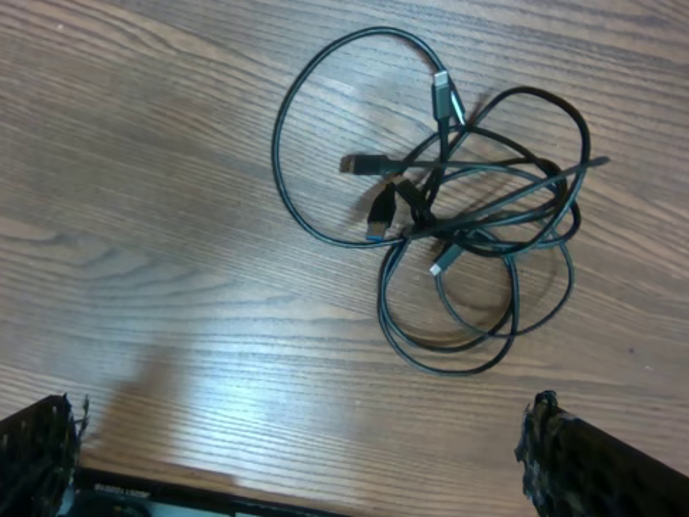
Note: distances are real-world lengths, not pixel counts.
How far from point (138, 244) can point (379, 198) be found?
0.184m

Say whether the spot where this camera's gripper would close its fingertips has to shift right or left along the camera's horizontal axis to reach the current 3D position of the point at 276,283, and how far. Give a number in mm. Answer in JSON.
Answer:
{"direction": "left", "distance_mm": 46}

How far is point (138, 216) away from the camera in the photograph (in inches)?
13.20

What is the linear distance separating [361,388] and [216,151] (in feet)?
0.770

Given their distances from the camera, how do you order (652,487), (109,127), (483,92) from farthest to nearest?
1. (483,92)
2. (109,127)
3. (652,487)

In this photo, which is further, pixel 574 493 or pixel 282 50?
pixel 282 50

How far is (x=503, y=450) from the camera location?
0.462 metres

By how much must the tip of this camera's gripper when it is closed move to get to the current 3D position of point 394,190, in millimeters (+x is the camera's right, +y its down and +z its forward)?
(45, -84, 256)

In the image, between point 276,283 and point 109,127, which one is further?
point 276,283

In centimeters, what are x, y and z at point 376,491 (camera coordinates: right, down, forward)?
(3.0, 22.5, 45.2)

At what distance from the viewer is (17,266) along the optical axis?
330mm

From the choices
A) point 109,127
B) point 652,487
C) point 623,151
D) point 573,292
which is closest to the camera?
point 652,487

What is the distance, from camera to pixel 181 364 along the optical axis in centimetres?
37.7

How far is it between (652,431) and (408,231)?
13.38 inches

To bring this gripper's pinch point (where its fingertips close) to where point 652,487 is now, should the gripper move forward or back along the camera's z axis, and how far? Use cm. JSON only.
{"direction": "back", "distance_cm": 2.8}

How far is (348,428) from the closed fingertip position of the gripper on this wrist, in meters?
0.351

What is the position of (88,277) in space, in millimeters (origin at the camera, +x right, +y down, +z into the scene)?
(-197, 15, 342)

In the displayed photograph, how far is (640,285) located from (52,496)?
1.538 feet

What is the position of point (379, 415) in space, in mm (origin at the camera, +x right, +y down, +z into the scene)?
(31, 142, 426)

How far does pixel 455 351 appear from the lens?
1.340 feet

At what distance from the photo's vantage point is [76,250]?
1.097 ft

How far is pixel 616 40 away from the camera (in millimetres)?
360

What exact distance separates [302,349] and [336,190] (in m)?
0.137

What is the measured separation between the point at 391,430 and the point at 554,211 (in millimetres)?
235

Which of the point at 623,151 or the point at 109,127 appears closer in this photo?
the point at 109,127

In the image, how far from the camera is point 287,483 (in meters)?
0.432

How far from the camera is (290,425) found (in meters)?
0.414
